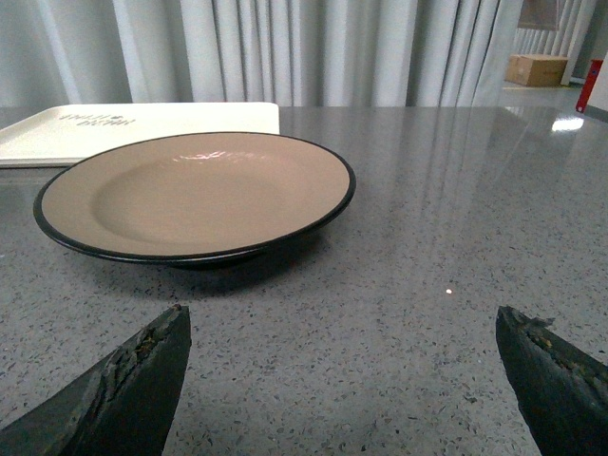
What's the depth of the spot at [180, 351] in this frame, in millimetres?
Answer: 92
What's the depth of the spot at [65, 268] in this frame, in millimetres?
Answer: 265
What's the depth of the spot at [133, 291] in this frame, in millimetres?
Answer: 244
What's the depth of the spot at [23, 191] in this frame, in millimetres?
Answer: 379
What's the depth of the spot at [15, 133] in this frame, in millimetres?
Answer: 530
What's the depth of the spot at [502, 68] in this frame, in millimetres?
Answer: 676
